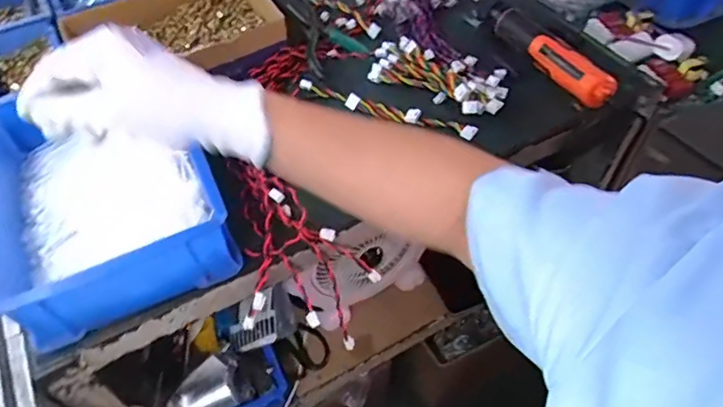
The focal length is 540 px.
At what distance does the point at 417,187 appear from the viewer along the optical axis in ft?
1.269

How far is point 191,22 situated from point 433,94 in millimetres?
363

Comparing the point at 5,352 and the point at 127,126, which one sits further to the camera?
the point at 5,352

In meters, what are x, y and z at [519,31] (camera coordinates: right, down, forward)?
(0.209, -0.229, 0.737)

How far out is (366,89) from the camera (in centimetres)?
70.5

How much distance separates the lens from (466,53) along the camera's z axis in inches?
29.06

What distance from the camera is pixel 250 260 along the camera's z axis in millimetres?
532

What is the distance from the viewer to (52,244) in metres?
0.509

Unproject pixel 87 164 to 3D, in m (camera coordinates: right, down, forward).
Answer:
(-0.281, -0.039, 0.539)

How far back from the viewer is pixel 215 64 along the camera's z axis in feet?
2.271

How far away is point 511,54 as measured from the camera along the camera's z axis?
736 mm

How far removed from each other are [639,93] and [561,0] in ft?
0.821

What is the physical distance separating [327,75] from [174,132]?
1.244ft

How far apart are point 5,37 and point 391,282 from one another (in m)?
0.671

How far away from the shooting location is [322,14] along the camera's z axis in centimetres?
81.5

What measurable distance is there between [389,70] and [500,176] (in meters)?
0.378

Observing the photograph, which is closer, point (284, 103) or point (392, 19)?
point (284, 103)

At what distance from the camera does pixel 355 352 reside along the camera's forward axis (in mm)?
865

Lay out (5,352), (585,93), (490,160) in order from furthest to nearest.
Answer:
(585,93) > (5,352) > (490,160)

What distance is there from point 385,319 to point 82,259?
0.509 m

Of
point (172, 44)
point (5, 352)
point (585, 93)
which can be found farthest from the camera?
point (172, 44)

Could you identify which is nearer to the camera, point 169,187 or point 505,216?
point 505,216

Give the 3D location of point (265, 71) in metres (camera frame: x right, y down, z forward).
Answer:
(-0.126, -0.171, 0.704)
